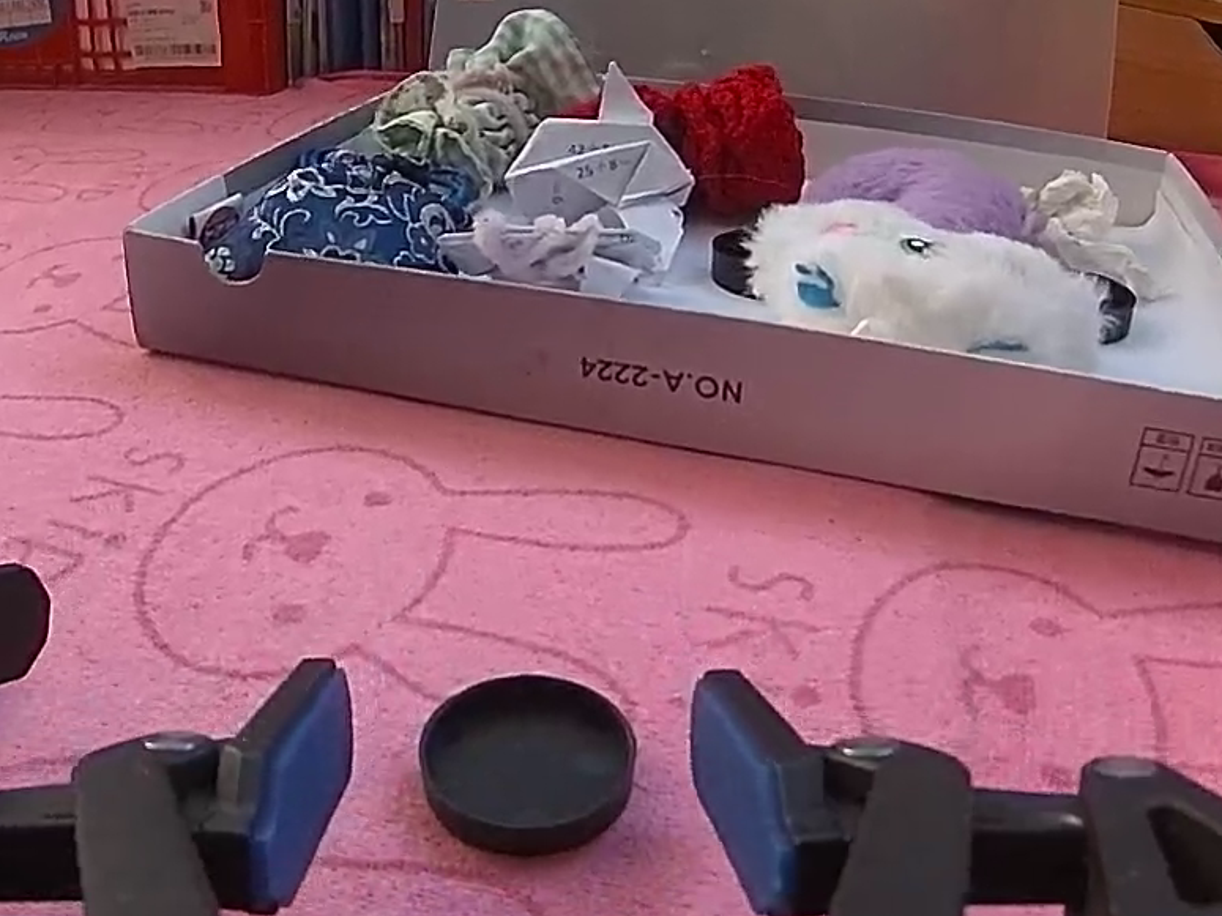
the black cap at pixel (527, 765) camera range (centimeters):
16.1
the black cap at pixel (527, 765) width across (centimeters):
3.1
